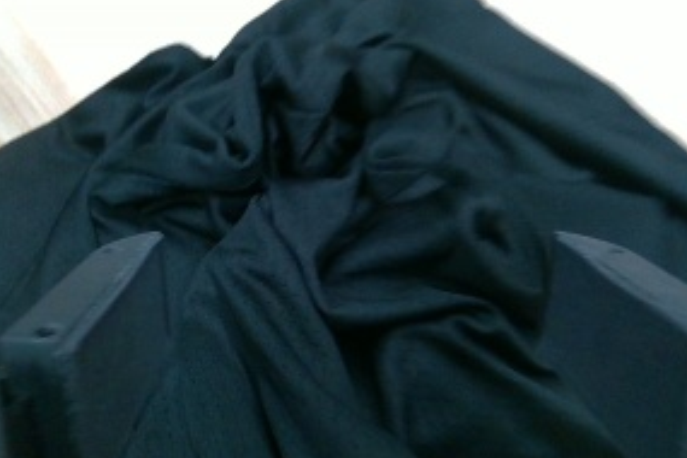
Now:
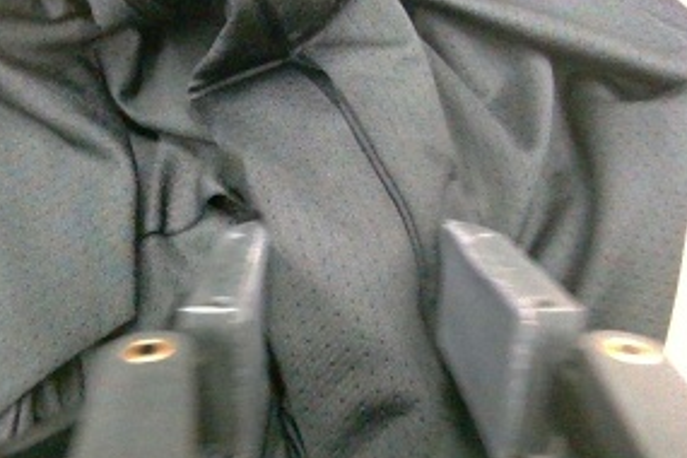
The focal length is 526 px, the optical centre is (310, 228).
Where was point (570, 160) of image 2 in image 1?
hidden
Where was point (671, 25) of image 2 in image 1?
out of view
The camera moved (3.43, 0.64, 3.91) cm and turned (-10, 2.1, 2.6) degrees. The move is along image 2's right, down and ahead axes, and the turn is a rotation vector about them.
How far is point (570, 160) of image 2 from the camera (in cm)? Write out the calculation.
Match in image 1: hidden, so can't triangulate
Depth ≈ 11.8 cm
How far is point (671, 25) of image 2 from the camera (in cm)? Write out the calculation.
Match in image 1: out of view, so can't triangulate
Depth ≈ 13.2 cm
